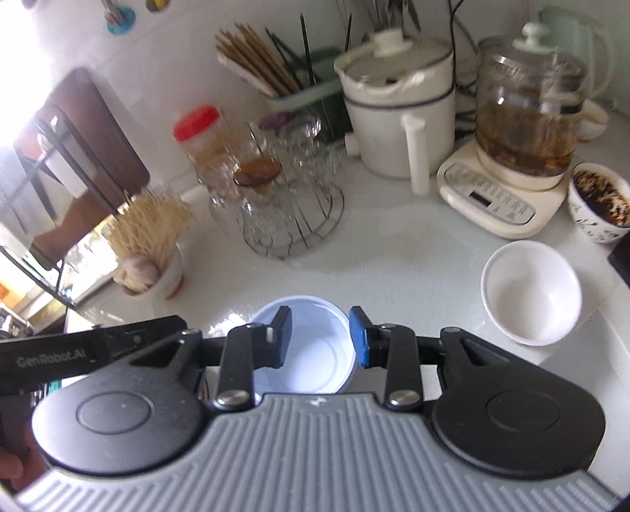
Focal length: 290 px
Please give distance of pixel (93, 258) from pixel (226, 139). Measure in inches.

16.1

Give the depth of pixel (103, 166) relative to the camera. Measure in inches.

16.0

depth from camera for pixel (121, 188)
Measure in inches.

17.4

How far does pixel (93, 258) lie from the point of view of this shot, in inches?

19.9

